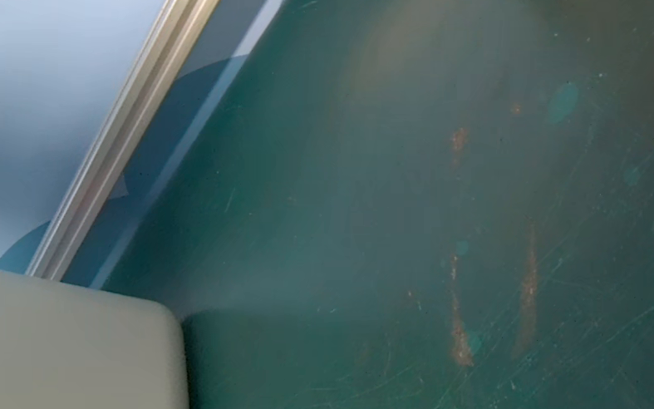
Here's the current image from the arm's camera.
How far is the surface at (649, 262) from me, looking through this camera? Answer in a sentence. Measured from the camera, the surface at (649, 262) is 19.4 centimetres away.
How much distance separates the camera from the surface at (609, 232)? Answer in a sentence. In this image, the depth of the surface at (609, 232) is roughly 21.2 centimetres.
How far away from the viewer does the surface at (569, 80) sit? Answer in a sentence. The camera is separated from the surface at (569, 80) by 24.8 centimetres.
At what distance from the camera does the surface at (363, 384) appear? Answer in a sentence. Along the camera's viewing axis, the surface at (363, 384) is 32.7 centimetres out.
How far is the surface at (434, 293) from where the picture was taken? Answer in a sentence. The surface at (434, 293) is at a depth of 29.4 centimetres.
